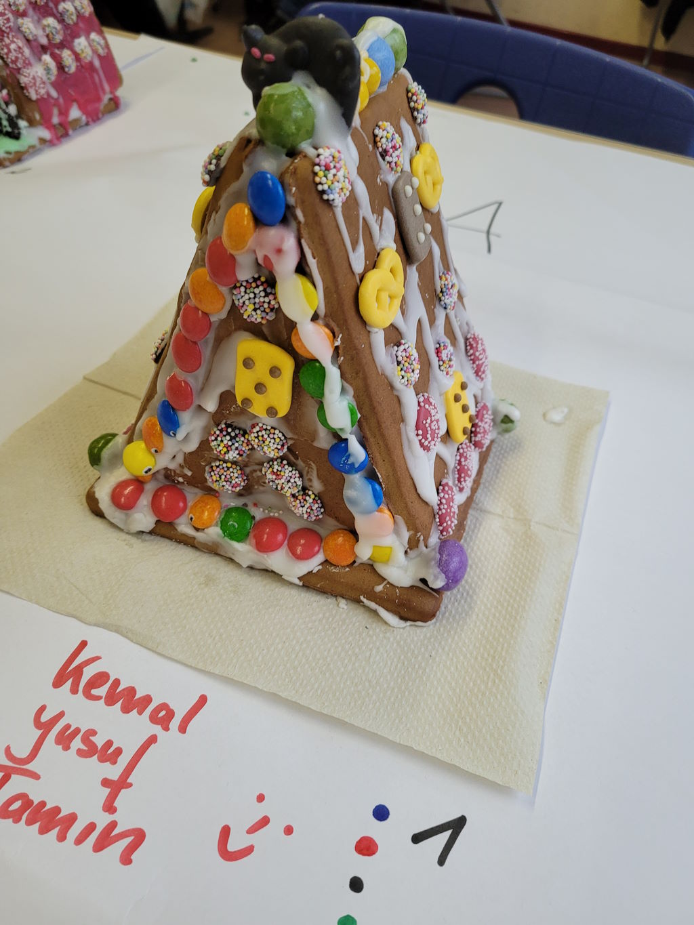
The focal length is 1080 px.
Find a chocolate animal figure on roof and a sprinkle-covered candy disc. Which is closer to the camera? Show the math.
Chocolate animal figure on roof: at (305, 55), depth ≈ 35.8 cm
Sprinkle-covered candy disc: at (446, 509), depth ≈ 44.9 cm
Depths: 35.8 < 44.9
Answer: chocolate animal figure on roof
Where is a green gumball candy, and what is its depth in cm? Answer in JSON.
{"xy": [285, 116], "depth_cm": 34.8}
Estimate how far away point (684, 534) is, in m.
0.493
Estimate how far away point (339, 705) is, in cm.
41.6
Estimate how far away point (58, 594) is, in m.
0.447
